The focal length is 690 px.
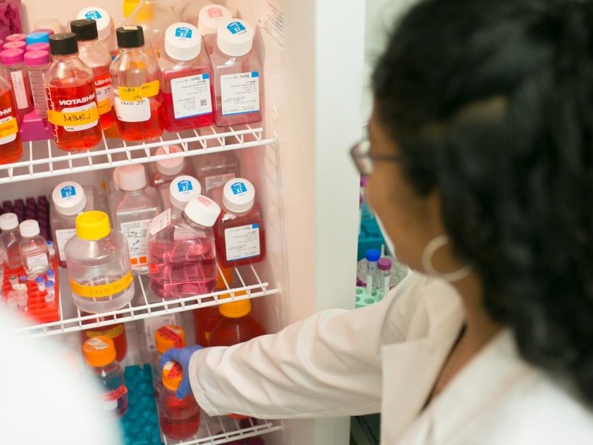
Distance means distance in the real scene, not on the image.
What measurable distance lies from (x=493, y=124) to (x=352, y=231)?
59 cm

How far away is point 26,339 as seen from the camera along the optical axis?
1.11 m

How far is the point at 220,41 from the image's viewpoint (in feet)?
4.08

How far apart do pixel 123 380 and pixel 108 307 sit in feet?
1.32

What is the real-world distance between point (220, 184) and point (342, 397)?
0.57 metres

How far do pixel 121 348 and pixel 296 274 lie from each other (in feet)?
2.03

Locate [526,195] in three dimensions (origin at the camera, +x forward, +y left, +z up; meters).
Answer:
(0.63, -0.21, 0.02)

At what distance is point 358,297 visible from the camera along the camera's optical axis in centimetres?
151

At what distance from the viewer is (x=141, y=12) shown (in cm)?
138

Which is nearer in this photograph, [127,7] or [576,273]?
[576,273]

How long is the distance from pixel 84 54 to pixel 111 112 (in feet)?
0.37

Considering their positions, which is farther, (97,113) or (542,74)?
(97,113)

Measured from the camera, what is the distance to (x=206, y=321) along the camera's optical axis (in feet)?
5.47

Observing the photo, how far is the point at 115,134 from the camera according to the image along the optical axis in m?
1.38

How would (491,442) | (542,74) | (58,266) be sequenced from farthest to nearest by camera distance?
(58,266) > (491,442) > (542,74)

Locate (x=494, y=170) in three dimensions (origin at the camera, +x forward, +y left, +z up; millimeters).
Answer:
(631, -180, 47)

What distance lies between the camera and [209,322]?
1660 millimetres

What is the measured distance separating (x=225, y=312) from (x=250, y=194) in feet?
1.00

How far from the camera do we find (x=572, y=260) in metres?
0.66

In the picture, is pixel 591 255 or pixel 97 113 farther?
pixel 97 113

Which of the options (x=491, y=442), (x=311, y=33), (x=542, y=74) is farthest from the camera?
(x=311, y=33)

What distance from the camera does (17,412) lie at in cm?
68

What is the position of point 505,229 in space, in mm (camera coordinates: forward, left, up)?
(640, -192, -7)
